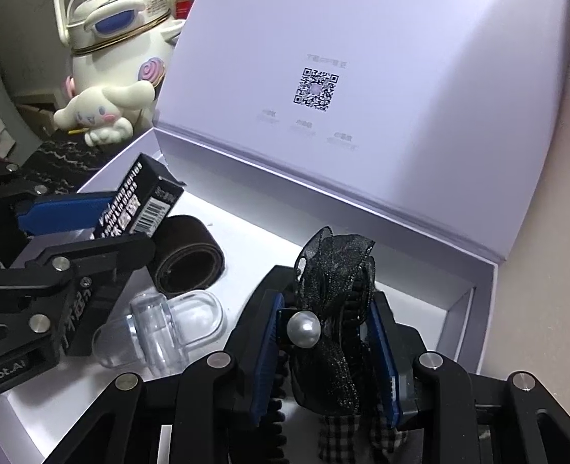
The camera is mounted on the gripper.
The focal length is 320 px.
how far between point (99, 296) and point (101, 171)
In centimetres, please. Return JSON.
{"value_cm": 8.2}

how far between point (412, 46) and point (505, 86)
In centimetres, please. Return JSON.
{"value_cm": 4.5}

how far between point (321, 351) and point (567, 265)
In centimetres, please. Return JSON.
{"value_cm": 9.9}

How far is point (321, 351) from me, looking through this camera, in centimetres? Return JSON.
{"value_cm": 8.8}

